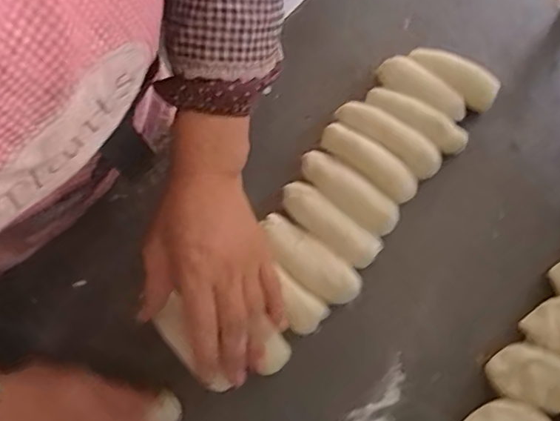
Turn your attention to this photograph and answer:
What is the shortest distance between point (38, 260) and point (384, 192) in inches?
13.07

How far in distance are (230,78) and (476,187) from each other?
278 millimetres

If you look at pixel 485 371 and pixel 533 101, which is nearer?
pixel 485 371

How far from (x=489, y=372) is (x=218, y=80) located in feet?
1.104

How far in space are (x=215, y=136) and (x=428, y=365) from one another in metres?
0.279

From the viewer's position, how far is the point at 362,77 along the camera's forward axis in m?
0.561

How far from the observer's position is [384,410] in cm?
45.3

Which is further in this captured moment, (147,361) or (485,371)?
(147,361)

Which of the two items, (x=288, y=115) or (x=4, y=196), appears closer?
(x=4, y=196)

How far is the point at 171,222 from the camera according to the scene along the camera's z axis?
42.2 centimetres

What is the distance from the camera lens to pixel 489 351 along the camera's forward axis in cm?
46.0

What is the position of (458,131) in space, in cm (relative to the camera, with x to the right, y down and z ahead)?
(18.2, -8.0, 50.8)

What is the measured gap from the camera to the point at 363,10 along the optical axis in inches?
23.44

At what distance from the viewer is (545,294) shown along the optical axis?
0.466 meters

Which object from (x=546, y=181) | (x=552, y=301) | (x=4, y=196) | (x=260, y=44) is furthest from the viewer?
(x=546, y=181)

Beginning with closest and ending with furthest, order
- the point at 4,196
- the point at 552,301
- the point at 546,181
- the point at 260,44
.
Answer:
the point at 4,196
the point at 260,44
the point at 552,301
the point at 546,181

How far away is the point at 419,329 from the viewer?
1.587 ft

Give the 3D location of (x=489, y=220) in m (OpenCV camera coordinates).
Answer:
(0.212, 0.010, 0.503)

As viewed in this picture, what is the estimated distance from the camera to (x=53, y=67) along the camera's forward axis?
0.233m

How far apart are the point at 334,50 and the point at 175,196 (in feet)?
0.892

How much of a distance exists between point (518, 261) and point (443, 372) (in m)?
0.130

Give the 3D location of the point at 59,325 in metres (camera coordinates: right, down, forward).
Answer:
(-0.197, 0.104, 0.510)

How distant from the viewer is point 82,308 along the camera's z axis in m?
0.519
